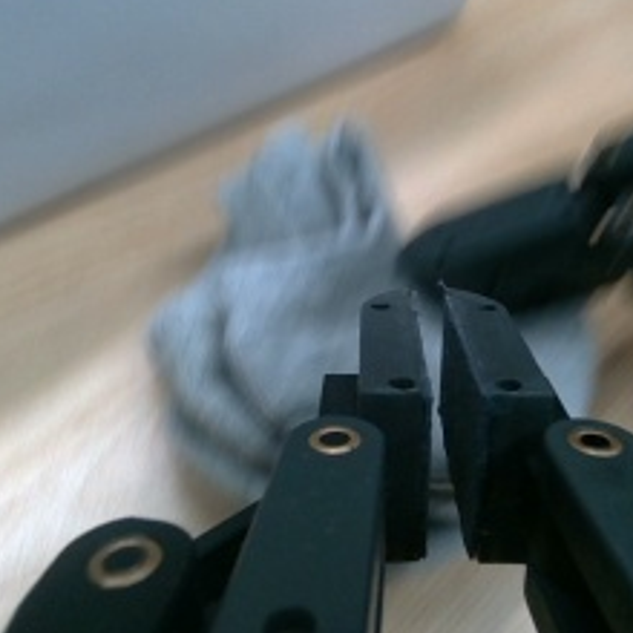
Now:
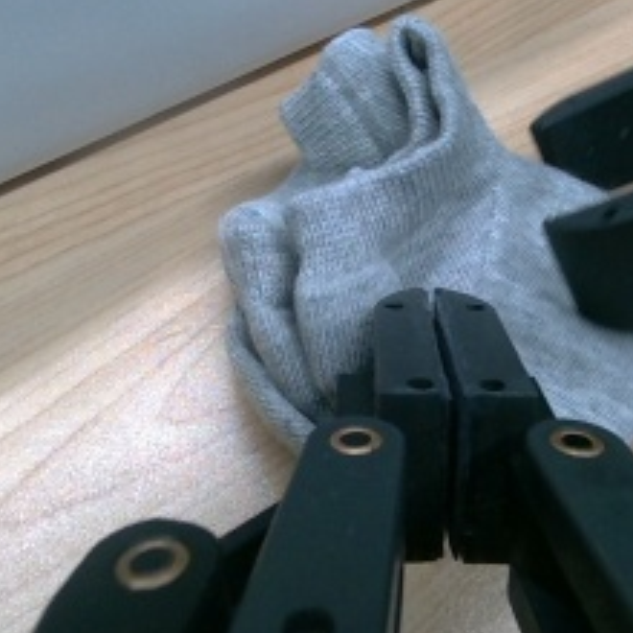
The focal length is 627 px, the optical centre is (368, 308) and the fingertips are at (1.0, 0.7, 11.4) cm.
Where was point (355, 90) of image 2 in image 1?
[288, 189]
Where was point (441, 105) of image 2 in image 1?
[368, 204]
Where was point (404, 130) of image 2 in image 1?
[332, 223]
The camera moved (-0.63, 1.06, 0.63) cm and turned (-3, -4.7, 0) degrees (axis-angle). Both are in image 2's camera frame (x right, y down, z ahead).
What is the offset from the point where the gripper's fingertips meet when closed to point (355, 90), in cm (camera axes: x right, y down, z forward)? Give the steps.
In image 1: (288, 189)
Lens distortion: small
With the camera's turn undone = (288, 189) rotated by (3, 4.7, 0) degrees = (339, 156)
Shift in y = 156 - 90 = 66 px
Pixels from centre = 156 - 308 = -152 px
Depth = (focal length * move down - pixels from centre * move ahead) / shift = (627 * 1.06 - (-152) * 0.63) / 66 = (664.62 - (-95.76)) / 66 = 760.38 / 66 = 11.5 cm
Right of the camera = (x - centre x) * depth / focal length = (355 - 368) * 11.5 / 627 = -0.2 cm
Down from the camera = (y - centre y) * depth / focal length = (90 - 308) * 11.5 / 627 = -4.0 cm
Offset = (right, down, depth) - fingertips = (-0.2, -4.0, 11.5) - (1.0, 0.7, 11.4) = (-1.2, -4.7, 0.1) cm
Would the fingertips close on that exact spot? no
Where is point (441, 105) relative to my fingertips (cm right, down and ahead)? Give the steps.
In image 1: (368, 204)
Lens distortion: small
With the camera's turn undone = (368, 204) rotated by (3, 4.7, 0) degrees = (420, 170)
Shift in y = 170 - 105 = 65 px
Pixels from centre = 170 - 308 = -138 px
Depth = (focal length * move down - pixels from centre * move ahead) / shift = (627 * 1.06 - (-138) * 0.63) / 65 = (664.62 - (-86.94)) / 65 = 751.56 / 65 = 11.6 cm
Right of the camera = (x - centre x) * depth / focal length = (441 - 368) * 11.6 / 627 = 1.4 cm
Down from the camera = (y - centre y) * depth / focal length = (105 - 308) * 11.6 / 627 = -3.8 cm
Offset = (right, down, depth) - fingertips = (1.4, -3.8, 11.6) - (1.0, 0.7, 11.4) = (0.4, -4.5, 0.2) cm
Would the fingertips close on that exact spot? no
